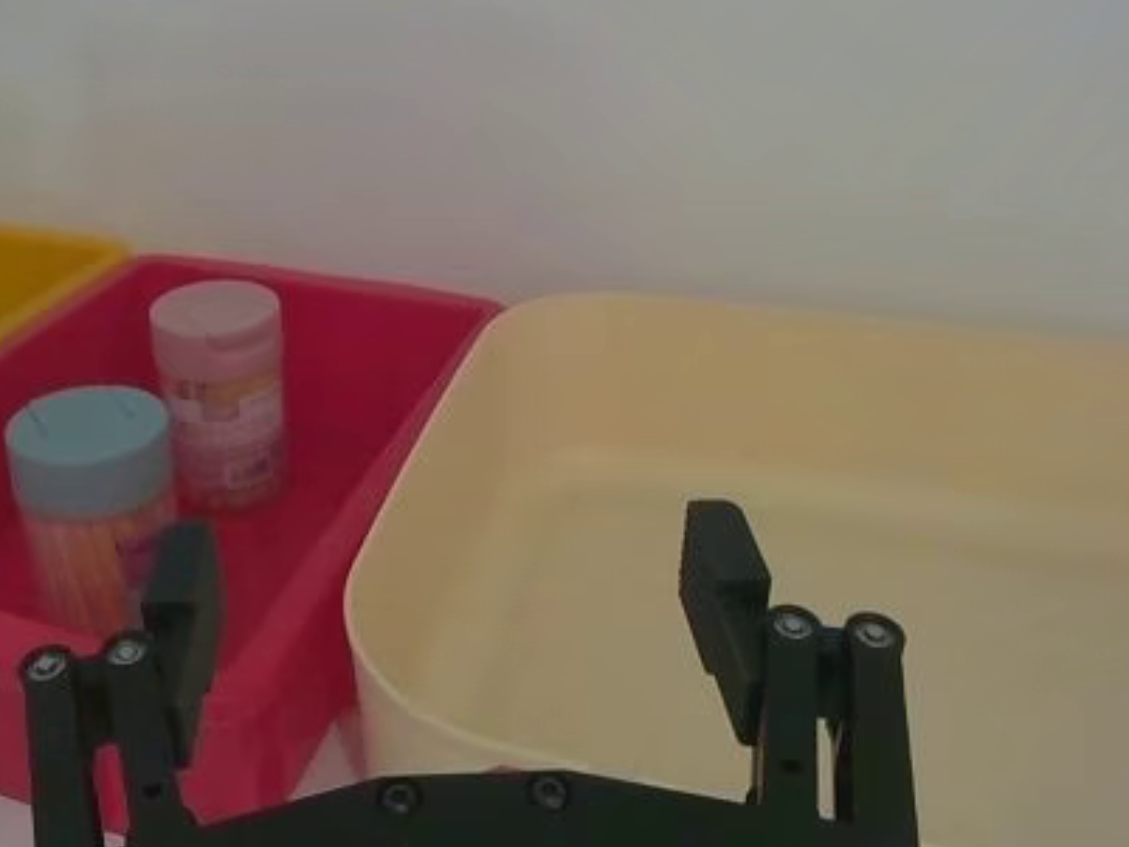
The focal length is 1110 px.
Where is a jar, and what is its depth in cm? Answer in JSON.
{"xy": [85, 448], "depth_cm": 32.6}
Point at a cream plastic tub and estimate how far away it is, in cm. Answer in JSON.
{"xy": [1074, 513], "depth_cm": 41.0}
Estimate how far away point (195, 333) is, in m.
0.40
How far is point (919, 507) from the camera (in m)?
0.42
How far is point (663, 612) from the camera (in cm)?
38.3
